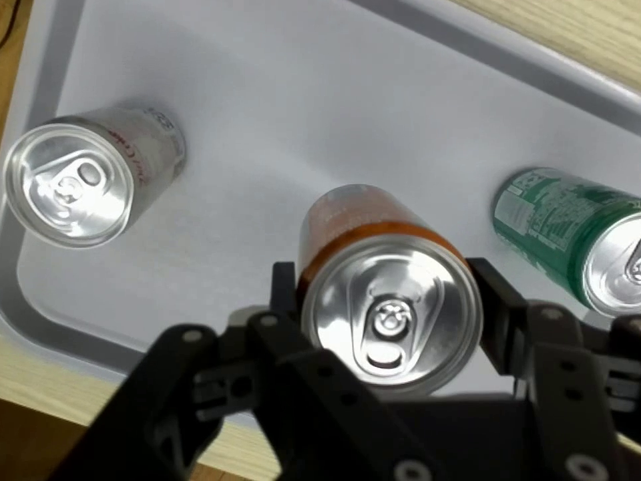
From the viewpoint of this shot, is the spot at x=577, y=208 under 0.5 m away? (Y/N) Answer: Y
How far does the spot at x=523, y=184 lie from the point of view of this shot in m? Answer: 0.295 m
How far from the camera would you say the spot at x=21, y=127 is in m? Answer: 0.272 m
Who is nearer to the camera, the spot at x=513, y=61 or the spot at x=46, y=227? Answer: the spot at x=46, y=227
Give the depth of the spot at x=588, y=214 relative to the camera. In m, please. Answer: 0.232 m
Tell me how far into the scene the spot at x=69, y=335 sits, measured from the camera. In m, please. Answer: 0.329 m
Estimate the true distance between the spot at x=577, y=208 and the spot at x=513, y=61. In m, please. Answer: 0.099 m
